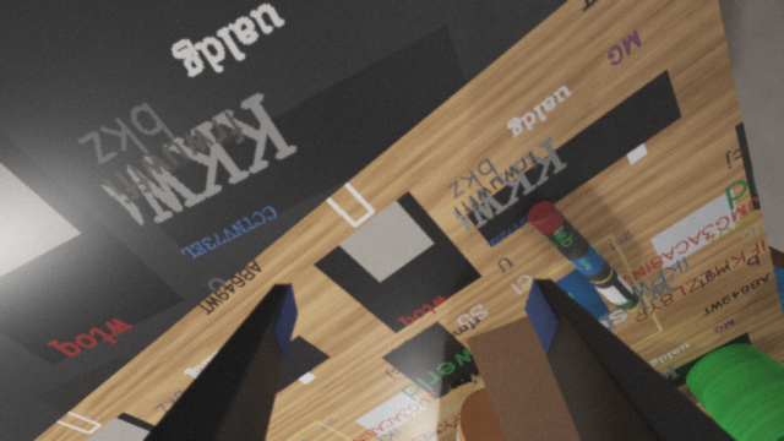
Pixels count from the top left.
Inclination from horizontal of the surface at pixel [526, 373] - 90°
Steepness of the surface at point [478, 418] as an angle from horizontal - 90°
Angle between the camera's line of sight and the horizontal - 61°
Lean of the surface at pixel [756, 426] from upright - 3°
